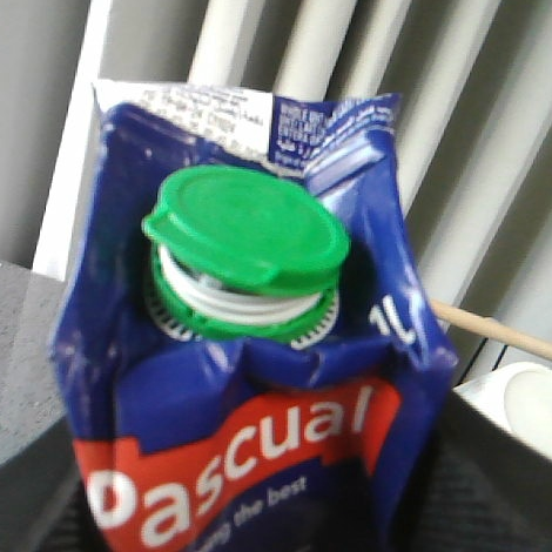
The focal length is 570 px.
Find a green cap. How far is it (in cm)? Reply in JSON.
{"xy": [247, 228], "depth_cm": 7.8}
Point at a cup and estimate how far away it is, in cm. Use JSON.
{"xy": [524, 398], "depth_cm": 39.4}
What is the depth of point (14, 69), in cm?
58.2
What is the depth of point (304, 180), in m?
0.10
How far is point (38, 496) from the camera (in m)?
0.07
